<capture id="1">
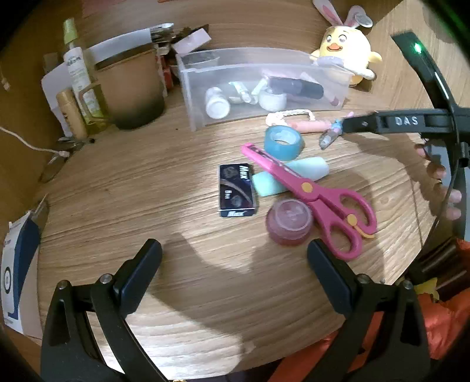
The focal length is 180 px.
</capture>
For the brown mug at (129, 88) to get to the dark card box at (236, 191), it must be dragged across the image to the right.
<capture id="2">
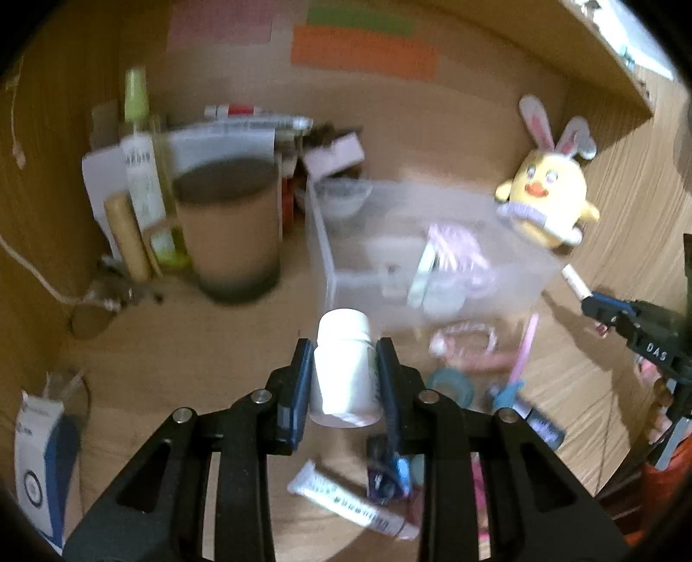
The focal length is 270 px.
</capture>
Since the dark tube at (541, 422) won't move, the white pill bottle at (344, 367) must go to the right in the image to meet it.
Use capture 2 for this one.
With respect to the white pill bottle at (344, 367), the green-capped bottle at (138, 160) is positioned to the left in the frame.
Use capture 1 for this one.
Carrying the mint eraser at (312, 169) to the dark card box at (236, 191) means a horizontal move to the left in the frame.
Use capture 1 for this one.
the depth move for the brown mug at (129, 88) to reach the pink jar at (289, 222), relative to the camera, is closer
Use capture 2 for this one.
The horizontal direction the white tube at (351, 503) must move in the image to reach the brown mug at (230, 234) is left.
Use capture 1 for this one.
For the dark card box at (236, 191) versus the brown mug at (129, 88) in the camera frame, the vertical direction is down.
